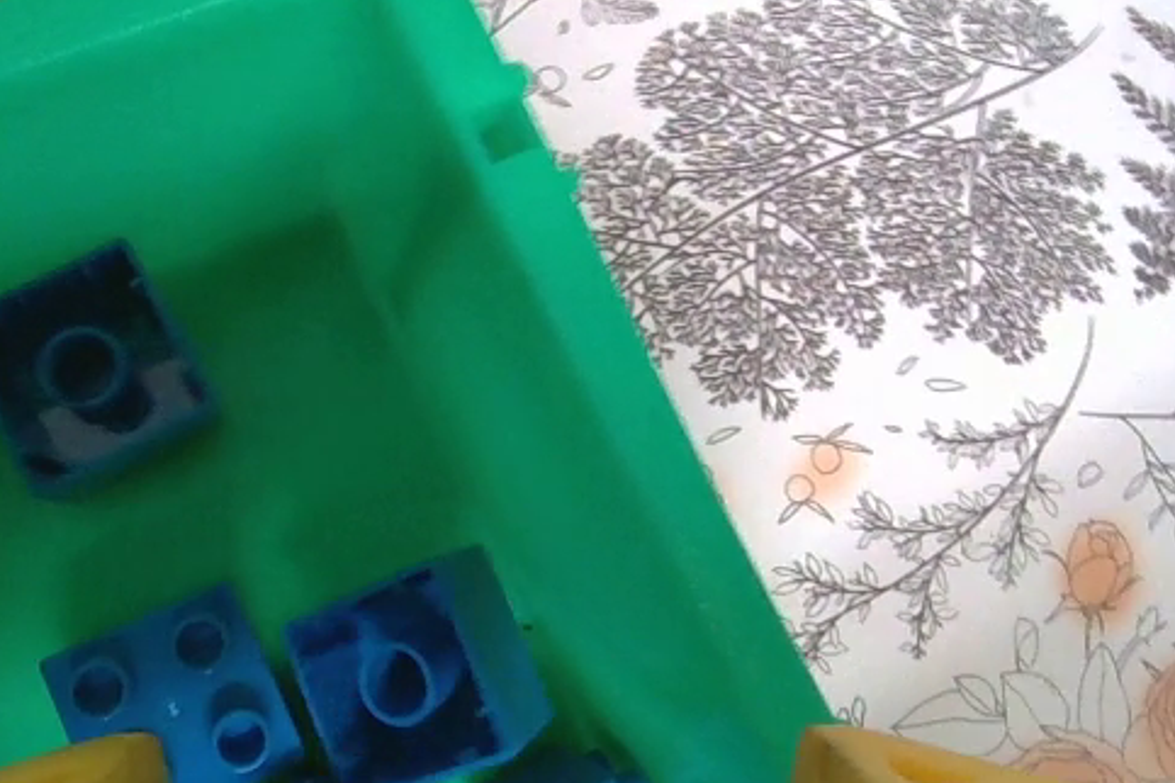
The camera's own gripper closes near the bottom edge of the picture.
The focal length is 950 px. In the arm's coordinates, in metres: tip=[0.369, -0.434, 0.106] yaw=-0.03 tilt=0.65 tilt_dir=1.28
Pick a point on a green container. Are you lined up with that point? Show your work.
Green container: pixel (407, 159)
Going straight down, the gripper lands at: (411, 710)
Gap right in the image ≈ -0.004 m
Gap up in the image ≈ 0.076 m
Image right, in the arm's axes = (cos(yaw), sin(yaw)) = (cos(-0.03), sin(-0.03)) = (1.000, -0.030)
Image up, in the arm's axes = (-sin(yaw), cos(yaw)) = (0.030, 1.000)
Move = gap right · image right + gap up · image up = -0.004 · (1.000, -0.030) + 0.076 · (0.030, 1.000) = (-0.002, 0.076) m
Target = tip + move = (0.369, -0.434) + (-0.002, 0.076) = (0.367, -0.358) m
Length of the move = √((-0.002)² + 0.076²) = 0.076 m
Lined up (within 0.02 m)? 0.076 ≥ 0.02, so no
